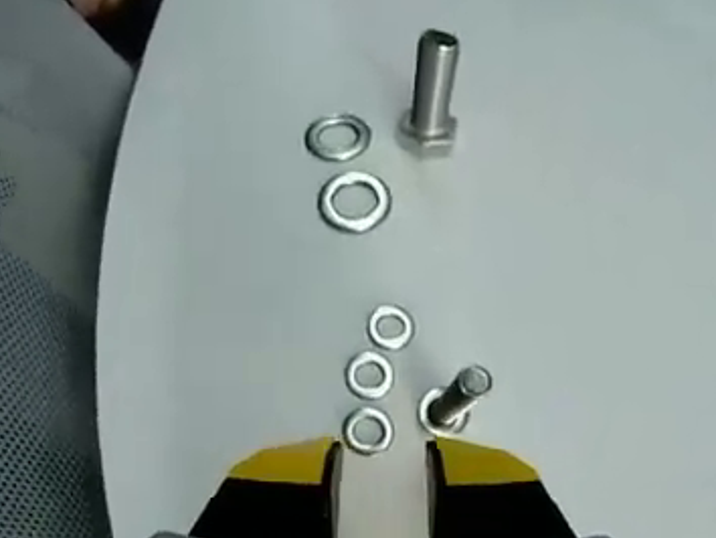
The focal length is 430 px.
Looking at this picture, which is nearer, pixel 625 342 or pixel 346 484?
pixel 346 484

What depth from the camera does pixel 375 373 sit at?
0.553 feet

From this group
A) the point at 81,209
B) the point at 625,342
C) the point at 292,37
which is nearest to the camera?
the point at 625,342

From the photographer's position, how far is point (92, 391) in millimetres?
192

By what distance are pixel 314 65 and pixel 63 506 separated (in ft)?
0.984

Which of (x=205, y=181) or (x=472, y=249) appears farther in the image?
(x=205, y=181)

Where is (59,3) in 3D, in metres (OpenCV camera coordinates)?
(-0.218, -0.189, 0.208)

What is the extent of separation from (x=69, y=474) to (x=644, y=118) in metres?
0.413

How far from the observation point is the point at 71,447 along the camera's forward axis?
6.44 inches

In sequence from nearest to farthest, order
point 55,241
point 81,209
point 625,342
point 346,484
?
point 346,484
point 625,342
point 55,241
point 81,209

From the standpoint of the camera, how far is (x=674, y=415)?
150mm

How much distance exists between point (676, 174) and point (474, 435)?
8.51 inches

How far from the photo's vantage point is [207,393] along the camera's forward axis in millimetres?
166

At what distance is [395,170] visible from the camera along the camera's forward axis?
219 mm

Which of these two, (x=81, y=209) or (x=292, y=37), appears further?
(x=292, y=37)

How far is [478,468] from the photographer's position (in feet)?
0.296

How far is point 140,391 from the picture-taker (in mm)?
166

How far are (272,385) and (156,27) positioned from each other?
1.123 ft

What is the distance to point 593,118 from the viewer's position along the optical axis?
0.792 ft

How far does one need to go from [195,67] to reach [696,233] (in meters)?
0.358

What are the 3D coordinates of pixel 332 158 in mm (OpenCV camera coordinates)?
(-14, -59, 223)

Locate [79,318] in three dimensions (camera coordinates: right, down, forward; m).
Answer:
(-0.156, 0.029, 0.203)

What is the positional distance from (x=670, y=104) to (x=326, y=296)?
1.006 feet
